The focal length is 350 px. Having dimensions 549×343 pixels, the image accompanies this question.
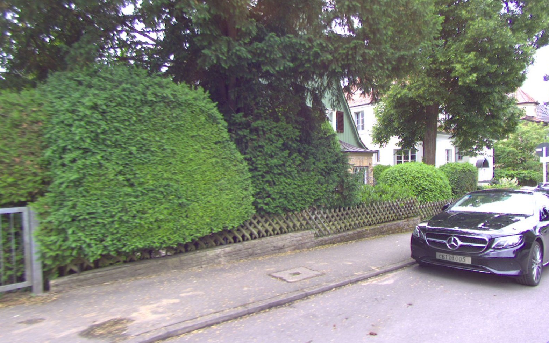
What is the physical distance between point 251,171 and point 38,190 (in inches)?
135

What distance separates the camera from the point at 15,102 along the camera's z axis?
171 inches

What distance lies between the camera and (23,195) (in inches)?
175

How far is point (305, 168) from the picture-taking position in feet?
25.5

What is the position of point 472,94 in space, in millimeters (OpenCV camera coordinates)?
(10921, -4072, 19475)

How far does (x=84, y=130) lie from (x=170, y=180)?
4.48 feet

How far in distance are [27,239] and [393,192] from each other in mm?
9150

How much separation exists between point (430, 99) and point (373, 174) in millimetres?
4818

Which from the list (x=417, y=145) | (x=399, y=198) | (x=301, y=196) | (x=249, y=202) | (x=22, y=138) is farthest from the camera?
(x=417, y=145)

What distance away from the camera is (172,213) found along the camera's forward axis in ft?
17.4

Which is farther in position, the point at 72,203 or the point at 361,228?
the point at 361,228

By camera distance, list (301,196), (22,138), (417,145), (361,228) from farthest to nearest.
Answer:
(417,145), (361,228), (301,196), (22,138)

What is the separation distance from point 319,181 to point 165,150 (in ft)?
12.5

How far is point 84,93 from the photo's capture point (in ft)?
15.3

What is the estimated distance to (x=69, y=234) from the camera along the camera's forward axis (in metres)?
4.39

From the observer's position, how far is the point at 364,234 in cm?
906

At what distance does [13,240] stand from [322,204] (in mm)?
6380

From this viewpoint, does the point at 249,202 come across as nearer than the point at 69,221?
No

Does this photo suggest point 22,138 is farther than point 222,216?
No

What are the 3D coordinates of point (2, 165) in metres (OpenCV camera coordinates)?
(-3.36, -0.07, 4.22)

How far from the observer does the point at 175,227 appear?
208 inches

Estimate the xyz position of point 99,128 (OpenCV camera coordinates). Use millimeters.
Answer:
(-2344, -561, 4634)

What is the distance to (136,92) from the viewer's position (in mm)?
4935
